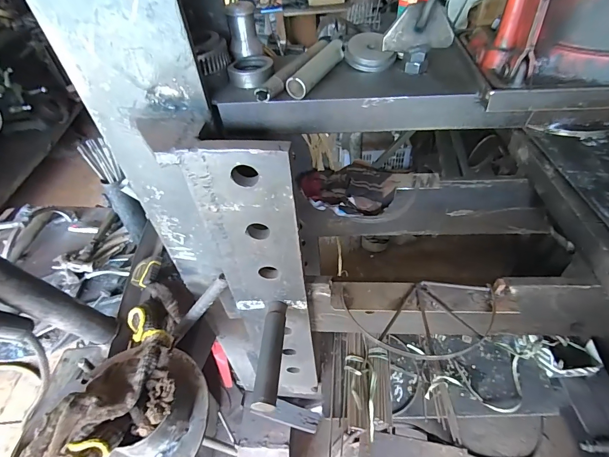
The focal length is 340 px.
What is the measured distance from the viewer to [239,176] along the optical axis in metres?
0.40

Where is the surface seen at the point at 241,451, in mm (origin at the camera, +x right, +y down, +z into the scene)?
(-184, 656, 1067)

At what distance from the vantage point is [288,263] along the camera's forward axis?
0.51 m

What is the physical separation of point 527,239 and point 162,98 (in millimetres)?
1579

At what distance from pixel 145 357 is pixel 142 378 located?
0.095ft

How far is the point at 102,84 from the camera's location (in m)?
0.40

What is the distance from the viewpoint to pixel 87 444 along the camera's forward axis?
1.490ft

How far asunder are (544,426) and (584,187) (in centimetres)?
106.0

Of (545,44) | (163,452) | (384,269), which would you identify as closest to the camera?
(545,44)

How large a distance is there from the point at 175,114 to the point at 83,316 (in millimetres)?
399

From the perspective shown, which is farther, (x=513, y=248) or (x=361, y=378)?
(x=513, y=248)

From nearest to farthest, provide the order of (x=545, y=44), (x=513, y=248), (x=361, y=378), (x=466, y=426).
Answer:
(x=545, y=44) < (x=361, y=378) < (x=466, y=426) < (x=513, y=248)

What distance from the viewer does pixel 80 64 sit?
0.39 metres

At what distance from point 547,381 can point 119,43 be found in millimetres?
1219

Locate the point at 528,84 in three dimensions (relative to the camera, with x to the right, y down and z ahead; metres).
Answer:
(0.240, -0.153, 0.350)

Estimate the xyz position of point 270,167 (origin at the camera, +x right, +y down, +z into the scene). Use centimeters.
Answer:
(-3.7, -6.8, 37.8)

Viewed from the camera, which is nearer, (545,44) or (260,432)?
(545,44)

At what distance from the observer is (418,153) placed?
76.71 inches

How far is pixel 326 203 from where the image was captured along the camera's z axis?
655 mm

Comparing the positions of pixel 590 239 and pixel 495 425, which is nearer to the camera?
pixel 590 239

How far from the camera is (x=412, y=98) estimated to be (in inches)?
15.39

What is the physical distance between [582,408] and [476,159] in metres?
1.11

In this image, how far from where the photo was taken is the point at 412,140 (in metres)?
1.92
